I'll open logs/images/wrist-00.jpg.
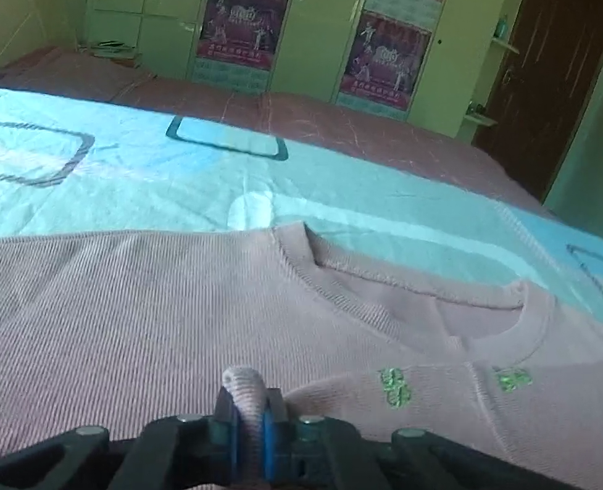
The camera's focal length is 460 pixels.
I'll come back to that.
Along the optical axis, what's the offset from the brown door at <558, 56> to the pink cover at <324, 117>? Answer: -1.16 m
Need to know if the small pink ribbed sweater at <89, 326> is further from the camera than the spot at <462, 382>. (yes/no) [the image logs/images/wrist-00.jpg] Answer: no
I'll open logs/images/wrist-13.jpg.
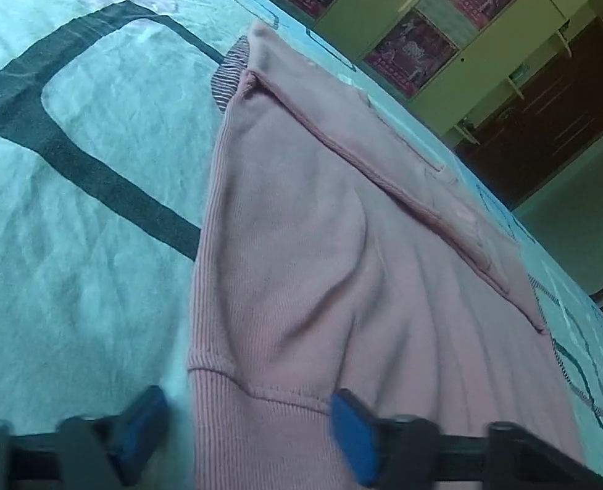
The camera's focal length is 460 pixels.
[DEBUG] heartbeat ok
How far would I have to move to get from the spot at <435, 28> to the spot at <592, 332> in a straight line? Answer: 2.17 m
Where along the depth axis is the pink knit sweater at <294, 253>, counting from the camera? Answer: 0.25 m
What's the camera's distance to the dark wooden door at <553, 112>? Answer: 3.15 m
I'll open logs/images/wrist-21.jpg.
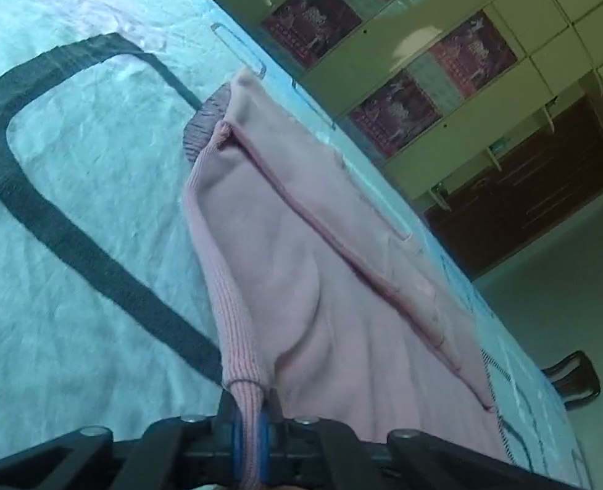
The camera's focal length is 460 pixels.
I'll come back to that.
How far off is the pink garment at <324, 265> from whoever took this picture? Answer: 0.38 m
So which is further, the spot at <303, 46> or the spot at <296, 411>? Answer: the spot at <303, 46>
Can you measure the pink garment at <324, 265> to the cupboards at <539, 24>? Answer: 2.78 m
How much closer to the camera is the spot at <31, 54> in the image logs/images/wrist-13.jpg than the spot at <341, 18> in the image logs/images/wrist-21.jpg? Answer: 2.21 m
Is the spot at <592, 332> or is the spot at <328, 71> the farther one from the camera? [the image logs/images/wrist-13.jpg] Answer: the spot at <592, 332>
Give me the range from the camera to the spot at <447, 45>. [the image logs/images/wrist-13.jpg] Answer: 2.53 m
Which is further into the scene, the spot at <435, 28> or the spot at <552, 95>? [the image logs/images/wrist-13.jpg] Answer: the spot at <552, 95>
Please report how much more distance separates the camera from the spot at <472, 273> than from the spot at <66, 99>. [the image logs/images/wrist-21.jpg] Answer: 3.63 m
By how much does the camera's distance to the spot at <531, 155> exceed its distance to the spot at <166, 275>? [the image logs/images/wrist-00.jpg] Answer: 2.89 m
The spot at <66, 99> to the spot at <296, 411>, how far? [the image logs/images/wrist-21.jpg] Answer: 0.22 m
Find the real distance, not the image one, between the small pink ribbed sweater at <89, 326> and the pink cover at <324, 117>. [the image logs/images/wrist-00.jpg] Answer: 1.46 m
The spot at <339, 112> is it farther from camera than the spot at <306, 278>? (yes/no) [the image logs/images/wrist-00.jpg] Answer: yes
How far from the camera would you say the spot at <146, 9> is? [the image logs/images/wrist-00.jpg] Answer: 1.98 m
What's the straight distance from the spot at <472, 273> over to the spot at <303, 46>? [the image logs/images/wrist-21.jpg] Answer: 2.43 m
